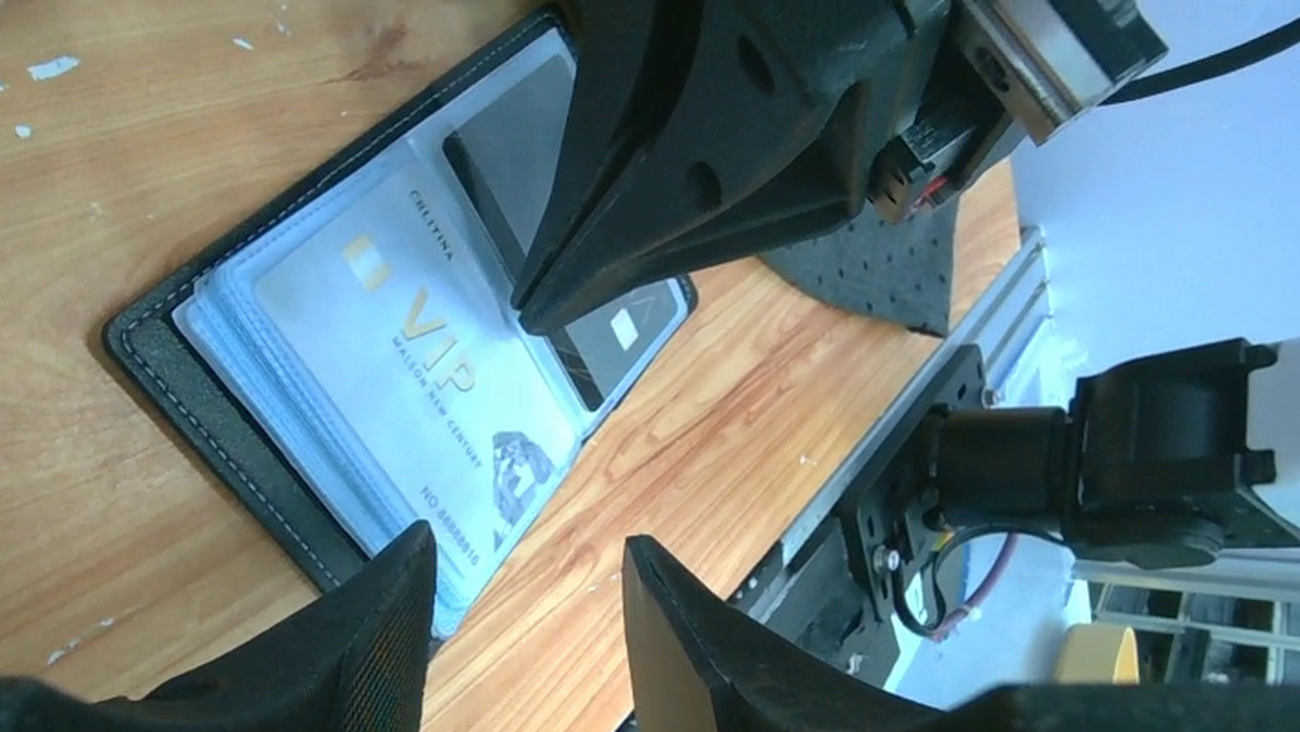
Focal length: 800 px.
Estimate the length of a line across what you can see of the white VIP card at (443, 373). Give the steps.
Real span ≈ 8.8 cm
Edge pixels: (331, 222), (540, 503)
Apparent span = √((540 − 331)² + (503 − 222)²) = 350 px
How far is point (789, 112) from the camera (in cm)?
10.2
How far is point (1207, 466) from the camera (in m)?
0.308
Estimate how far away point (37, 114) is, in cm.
13.7
